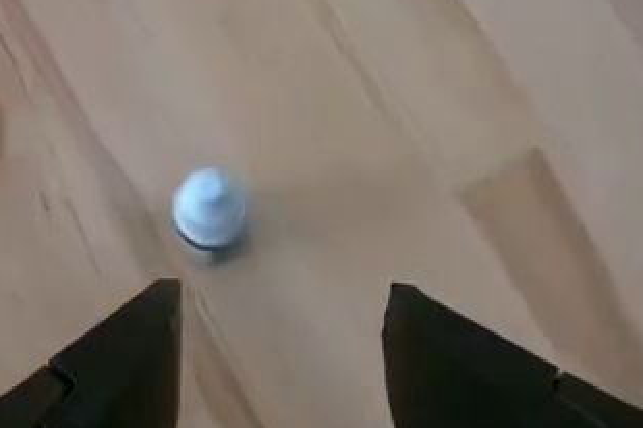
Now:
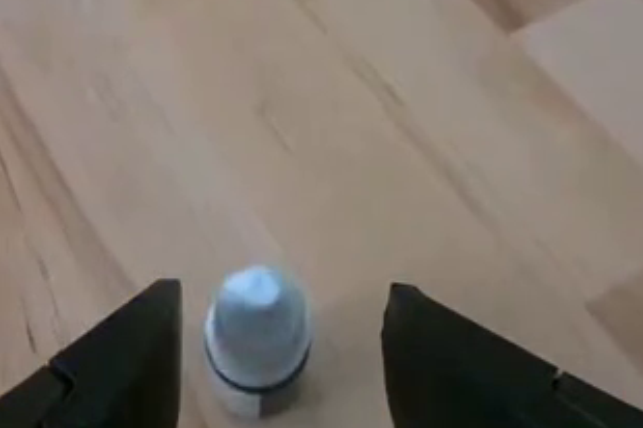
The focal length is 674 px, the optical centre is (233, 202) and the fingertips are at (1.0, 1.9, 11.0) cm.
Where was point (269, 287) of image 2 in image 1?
[220, 186]
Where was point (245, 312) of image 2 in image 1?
[203, 201]
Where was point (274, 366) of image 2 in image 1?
[223, 232]
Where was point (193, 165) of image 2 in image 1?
[167, 67]
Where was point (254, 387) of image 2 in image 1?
[208, 246]
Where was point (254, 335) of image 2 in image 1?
[208, 214]
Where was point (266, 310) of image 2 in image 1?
[218, 200]
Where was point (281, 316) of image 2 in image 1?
[228, 202]
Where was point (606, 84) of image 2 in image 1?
[506, 8]
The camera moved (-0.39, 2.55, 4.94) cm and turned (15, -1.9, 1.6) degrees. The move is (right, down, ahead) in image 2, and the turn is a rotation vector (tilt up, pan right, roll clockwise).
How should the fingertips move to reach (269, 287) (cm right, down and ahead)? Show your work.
Same point in image 1: (220, 186)
Lens distortion: small
Corrected for the turn = (220, 186) rotated by (-15, 1.9, -1.6) degrees = (244, 366)
Parallax in y = 366 − 287 = 79 px
Pixels from centre = 366 − 202 = 164 px
Depth = (focal length × move down − pixels from centre × move ahead) ÷ parallax = (674 × 2.55 − 164 × 4.94) ÷ 79 = (1718.7 − 810.16) ÷ 79 = 908.54 ÷ 79 = 11.5 cm
Right of the camera = (x − centre x) × depth ÷ focal length = (269 − 233) × 11.5 ÷ 674 = 0.6 cm
Down from the camera = (y − centre y) × depth ÷ focal length = (287 − 202) × 11.5 ÷ 674 = 1.5 cm
From the fingertips = (right, down, depth) − fingertips = (0.6, 1.5, 11.5) − (1.0, 1.9, 11.0) = (-0.4, -0.4, 0.5) cm
Between the fingers? maybe
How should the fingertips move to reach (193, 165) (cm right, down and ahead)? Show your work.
Same point in image 1: (167, 67)
Lens distortion: small
Corrected for the turn = (167, 67) rotated by (-15, 1.9, -1.6) degrees = (189, 247)
Parallax in y = 247 − 165 = 82 px
Pixels from centre = 247 − 202 = 45 px
Depth = (focal length × move down − pixels from centre × move ahead) ÷ parallax = (674 × 2.55 − 45 × 4.94) ÷ 82 = (1718.7 − 222.3) ÷ 82 = 1496.4 ÷ 82 = 18.2 cm
Right of the camera = (x − centre x) × depth ÷ focal length = (193 − 233) × 18.2 ÷ 674 = -1.1 cm
Down from the camera = (y − centre y) × depth ÷ focal length = (165 − 202) × 18.2 ÷ 674 = -1.0 cm
From the fingertips = (right, down, depth) − fingertips = (-1.1, -1.0, 18.2) − (1.0, 1.9, 11.0) = (-2.1, -2.9, 7.2) cm
Between the fingers? no
